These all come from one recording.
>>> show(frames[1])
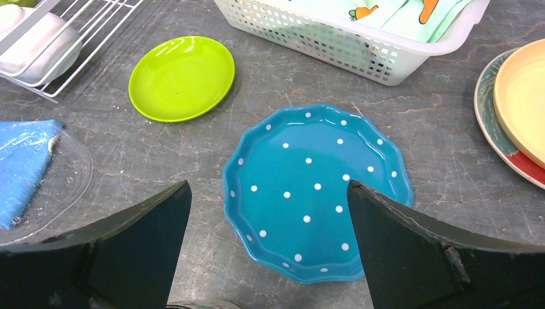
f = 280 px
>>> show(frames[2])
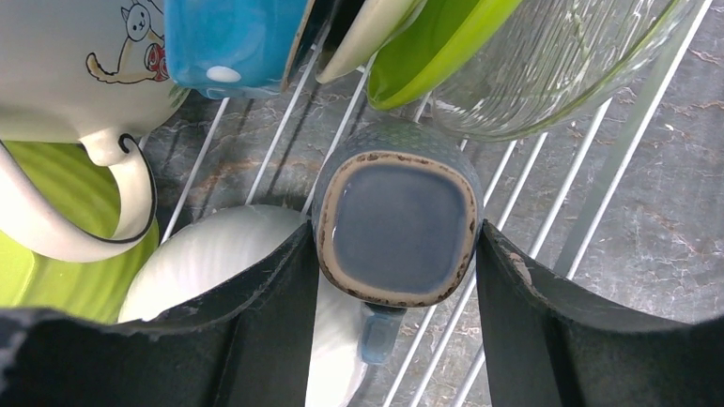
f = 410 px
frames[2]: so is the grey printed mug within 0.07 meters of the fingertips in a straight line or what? Yes
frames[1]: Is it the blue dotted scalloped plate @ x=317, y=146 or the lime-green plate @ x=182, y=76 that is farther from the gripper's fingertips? The lime-green plate
